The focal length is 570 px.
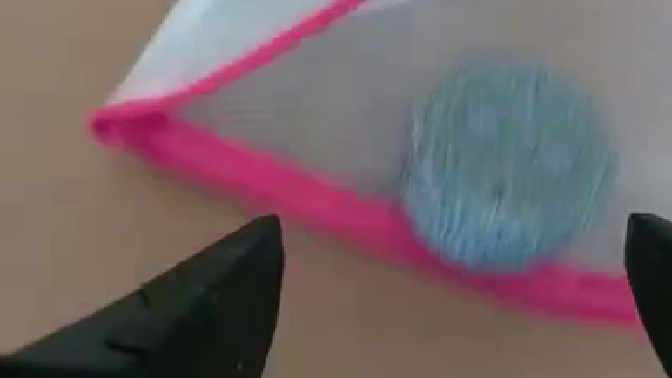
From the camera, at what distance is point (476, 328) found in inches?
7.59

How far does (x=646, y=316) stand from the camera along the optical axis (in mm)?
96

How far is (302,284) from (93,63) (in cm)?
11.0

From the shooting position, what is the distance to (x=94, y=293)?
18.8cm

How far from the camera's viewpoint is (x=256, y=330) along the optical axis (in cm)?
9.4

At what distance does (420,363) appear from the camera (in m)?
0.19

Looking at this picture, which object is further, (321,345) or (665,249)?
(321,345)

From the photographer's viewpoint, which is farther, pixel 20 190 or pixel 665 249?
pixel 20 190

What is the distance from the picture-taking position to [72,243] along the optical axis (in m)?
0.19

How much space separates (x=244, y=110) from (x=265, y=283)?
110 millimetres

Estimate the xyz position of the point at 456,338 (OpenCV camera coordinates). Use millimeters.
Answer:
(41, 51, 191)

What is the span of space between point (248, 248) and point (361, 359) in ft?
0.36

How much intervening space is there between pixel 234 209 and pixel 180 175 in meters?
0.02

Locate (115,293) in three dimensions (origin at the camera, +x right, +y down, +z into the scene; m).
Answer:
(-0.068, 0.032, 0.189)

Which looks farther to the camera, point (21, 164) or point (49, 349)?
point (21, 164)

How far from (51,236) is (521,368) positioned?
16.0 centimetres

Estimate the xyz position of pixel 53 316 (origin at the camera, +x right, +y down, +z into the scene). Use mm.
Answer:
(-85, 38, 185)

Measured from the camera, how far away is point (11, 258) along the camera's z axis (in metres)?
0.19

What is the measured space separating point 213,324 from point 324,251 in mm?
120

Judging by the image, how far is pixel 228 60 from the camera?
0.598 feet

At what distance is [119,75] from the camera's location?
0.21m
